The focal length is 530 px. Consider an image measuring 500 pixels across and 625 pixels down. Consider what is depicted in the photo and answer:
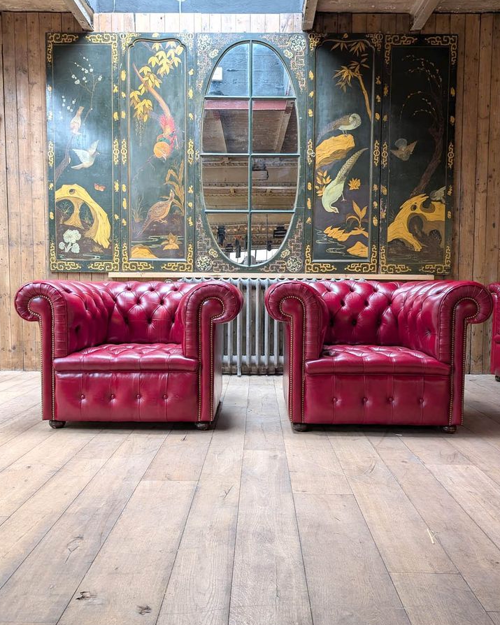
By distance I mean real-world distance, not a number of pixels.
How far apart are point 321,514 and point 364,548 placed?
0.25 metres

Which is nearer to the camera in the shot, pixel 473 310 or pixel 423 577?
pixel 423 577

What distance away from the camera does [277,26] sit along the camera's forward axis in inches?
187

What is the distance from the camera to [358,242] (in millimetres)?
4774

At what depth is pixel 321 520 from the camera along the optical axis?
1.75 meters

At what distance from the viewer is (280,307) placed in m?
2.95

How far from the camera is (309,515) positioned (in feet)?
5.88

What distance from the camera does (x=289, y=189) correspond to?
479 centimetres

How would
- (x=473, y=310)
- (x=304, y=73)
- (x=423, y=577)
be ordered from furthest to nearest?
(x=304, y=73)
(x=473, y=310)
(x=423, y=577)

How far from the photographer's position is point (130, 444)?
8.71 feet

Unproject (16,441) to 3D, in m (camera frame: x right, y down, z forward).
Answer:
(-1.17, 0.65, 2.67)

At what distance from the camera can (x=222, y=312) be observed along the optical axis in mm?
2924

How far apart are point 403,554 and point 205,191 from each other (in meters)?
3.82

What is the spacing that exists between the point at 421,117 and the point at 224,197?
189 centimetres

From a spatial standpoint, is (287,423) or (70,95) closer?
(287,423)

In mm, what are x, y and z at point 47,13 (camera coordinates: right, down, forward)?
(-1812, -2672, 4747)

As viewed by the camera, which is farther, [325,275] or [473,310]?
[325,275]

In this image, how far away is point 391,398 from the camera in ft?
9.50

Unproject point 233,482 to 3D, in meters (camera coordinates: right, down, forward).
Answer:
(-0.07, 0.67, 2.12)

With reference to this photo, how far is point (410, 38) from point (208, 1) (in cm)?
183

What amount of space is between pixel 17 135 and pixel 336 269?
3134mm

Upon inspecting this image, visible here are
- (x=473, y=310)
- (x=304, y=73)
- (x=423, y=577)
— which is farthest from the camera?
(x=304, y=73)

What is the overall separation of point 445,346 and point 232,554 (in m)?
1.82
